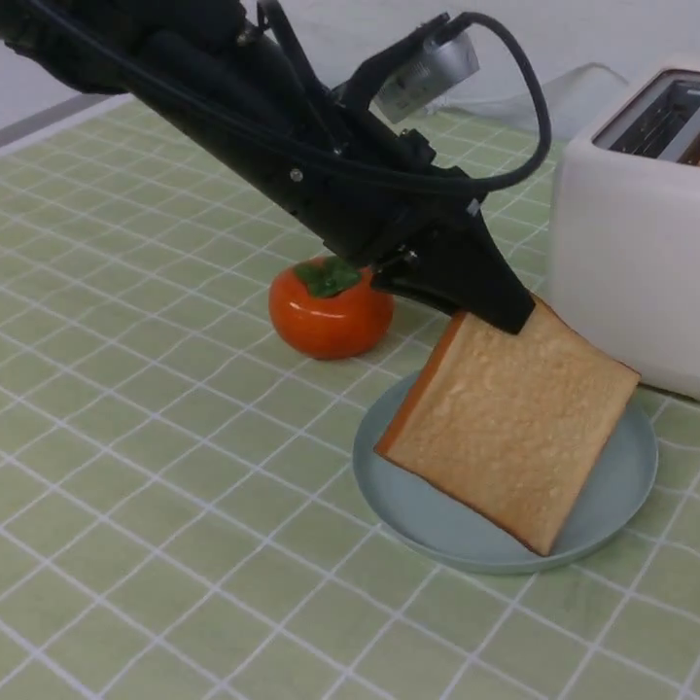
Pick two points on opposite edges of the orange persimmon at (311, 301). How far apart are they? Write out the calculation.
True size ≈ 8.9 cm
Edge pixels: (271, 283), (384, 334)
Apparent size = √((384 − 271)² + (334 − 283)²) = 124 px
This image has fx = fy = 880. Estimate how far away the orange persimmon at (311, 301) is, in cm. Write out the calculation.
Distance = focal length × true size / apparent size = 880 × 8.9 / 124 = 63.2 cm
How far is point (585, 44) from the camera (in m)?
0.902
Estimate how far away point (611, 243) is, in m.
0.537
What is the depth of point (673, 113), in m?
0.592
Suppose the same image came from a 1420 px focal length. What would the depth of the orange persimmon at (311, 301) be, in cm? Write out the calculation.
Distance = focal length × true size / apparent size = 1420 × 8.9 / 124 = 101.9 cm
